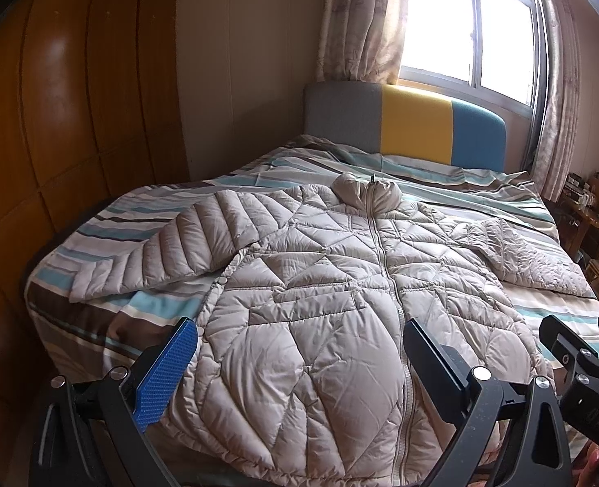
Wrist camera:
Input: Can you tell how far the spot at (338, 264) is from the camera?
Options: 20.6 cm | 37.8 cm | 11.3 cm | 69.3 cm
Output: 37.8 cm
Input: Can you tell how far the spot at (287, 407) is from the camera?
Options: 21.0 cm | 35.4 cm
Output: 21.0 cm
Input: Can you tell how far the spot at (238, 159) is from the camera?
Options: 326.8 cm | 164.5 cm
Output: 164.5 cm
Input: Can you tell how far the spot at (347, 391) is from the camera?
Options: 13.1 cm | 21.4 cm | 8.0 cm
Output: 21.4 cm
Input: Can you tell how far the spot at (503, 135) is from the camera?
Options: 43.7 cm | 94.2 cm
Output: 94.2 cm
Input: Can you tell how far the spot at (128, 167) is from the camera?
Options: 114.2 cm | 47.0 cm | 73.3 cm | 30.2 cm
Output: 114.2 cm
